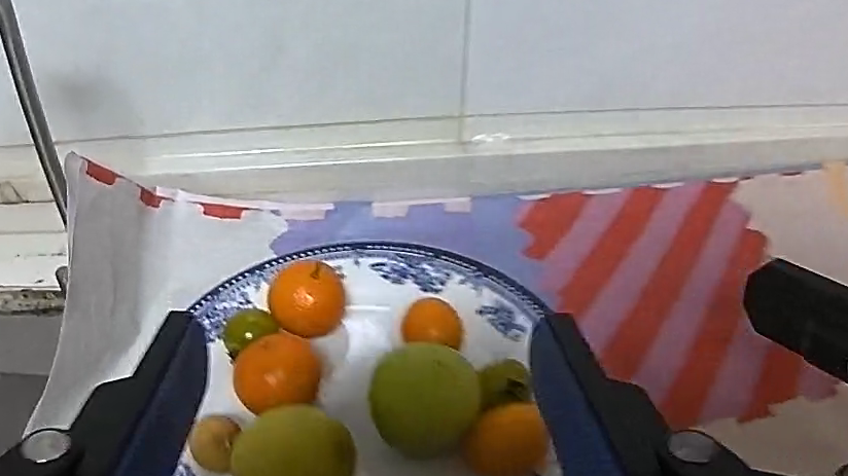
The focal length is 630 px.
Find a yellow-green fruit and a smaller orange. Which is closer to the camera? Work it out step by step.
Yellow-green fruit: at (292, 459), depth ~ 22.0 cm
Smaller orange: at (275, 370), depth ~ 27.0 cm
Comparison: 22.0 < 27.0
Closer to the camera: yellow-green fruit
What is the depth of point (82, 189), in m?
0.293
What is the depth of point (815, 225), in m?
0.384
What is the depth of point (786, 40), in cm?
37.9
